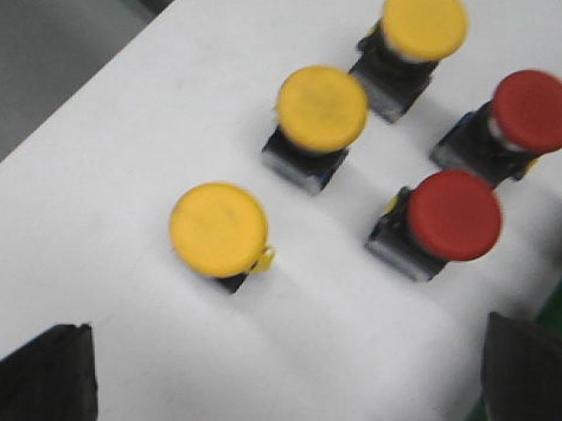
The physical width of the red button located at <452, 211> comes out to 3.7 cm.
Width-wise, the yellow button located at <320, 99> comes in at 3.7 cm.
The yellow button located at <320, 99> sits 23.8 cm from the camera.
